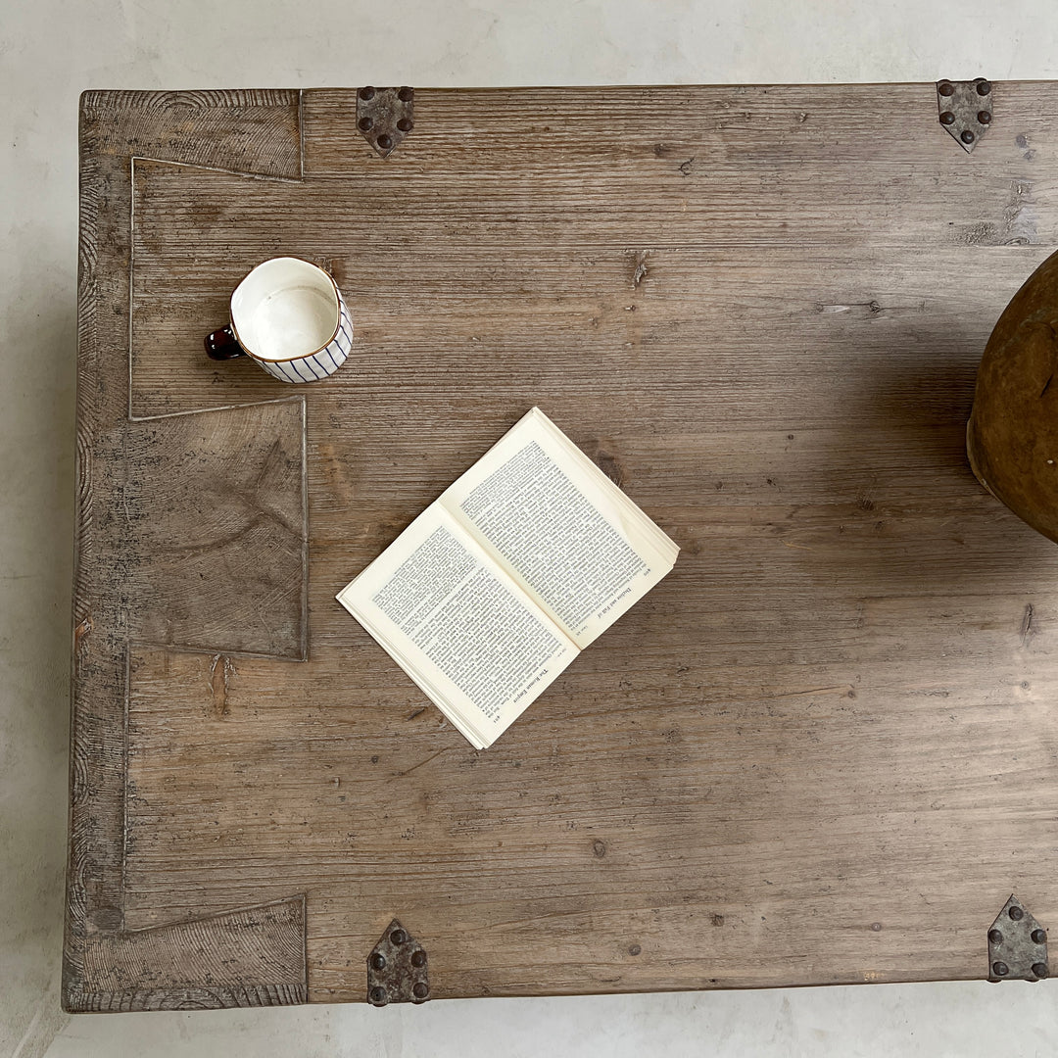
(1) What's the depth to the gold rim on mug located at (301, 354)?
a: 908.9 cm b: 207.6 cm c: 99.2 cm d: 434.3 cm
Solution: c: 99.2 cm
(2) i need the depth for the ceramic mug located at (287, 321)
a: 182.4 cm b: 54.2 cm c: 99.4 cm
Solution: c: 99.4 cm
(3) Find out if the rusted iron corner plate located at (397, 969) is farther than 210 cm from the camera
a: Yes b: No
Solution: b: No
(4) The open book is how far from the camera?
a: 67.4 cm b: 99.9 cm
Solution: b: 99.9 cm
(5) Please determine how far apart the rusted iron corner plate located at (397, 969) and the open book located at (509, 576) are.
a: 15.0 cm b: 32.9 cm
Solution: b: 32.9 cm
(6) what is distance of the point at (374, 154) to the camera
a: 197.7 cm b: 102.7 cm
Solution: b: 102.7 cm
(7) Give me the range from the camera to the book page located at (458, 626).
a: 153.0 cm b: 99.4 cm c: 235.3 cm
Solution: b: 99.4 cm
(8) What's the camera's distance to the point at (658, 660)?
a: 27.2 cm b: 52.1 cm c: 190.5 cm d: 99.6 cm
Solution: d: 99.6 cm
